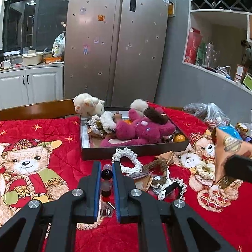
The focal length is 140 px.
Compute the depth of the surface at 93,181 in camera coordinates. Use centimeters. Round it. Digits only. 9
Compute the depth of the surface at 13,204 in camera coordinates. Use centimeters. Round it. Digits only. 17
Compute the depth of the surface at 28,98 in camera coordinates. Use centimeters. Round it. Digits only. 137
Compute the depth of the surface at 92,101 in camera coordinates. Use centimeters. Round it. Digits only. 39
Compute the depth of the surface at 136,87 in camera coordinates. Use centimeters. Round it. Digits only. 133
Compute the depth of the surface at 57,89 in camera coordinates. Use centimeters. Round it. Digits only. 146
